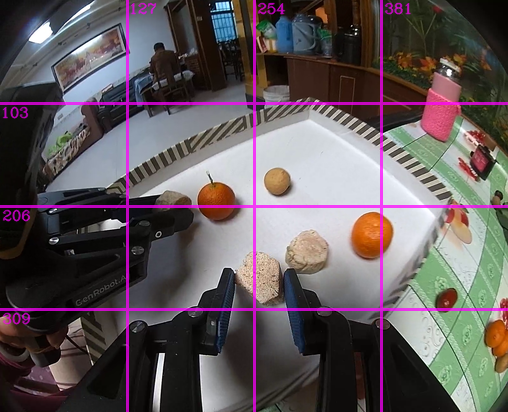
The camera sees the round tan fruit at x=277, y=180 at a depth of 162 mm.
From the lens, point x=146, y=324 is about 67 mm away.
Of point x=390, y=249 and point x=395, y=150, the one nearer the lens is point x=390, y=249.
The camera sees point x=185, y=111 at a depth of 2388 mm.
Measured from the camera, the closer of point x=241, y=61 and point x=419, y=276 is point x=419, y=276.
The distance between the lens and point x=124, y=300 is 132 mm.
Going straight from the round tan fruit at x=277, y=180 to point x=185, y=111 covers 2950 mm.
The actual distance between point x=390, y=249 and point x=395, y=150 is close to 113 mm.
